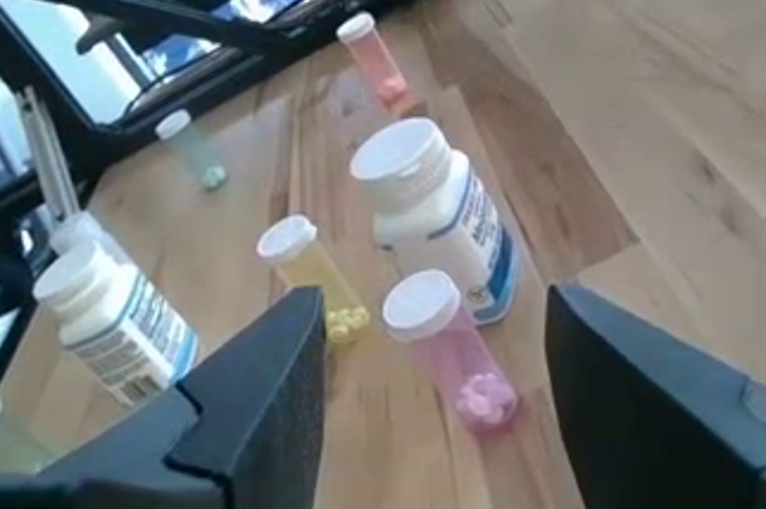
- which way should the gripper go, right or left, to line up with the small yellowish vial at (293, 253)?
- Left.
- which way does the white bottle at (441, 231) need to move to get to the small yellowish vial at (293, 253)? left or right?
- Left.
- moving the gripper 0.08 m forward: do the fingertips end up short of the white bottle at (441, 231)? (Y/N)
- Y.
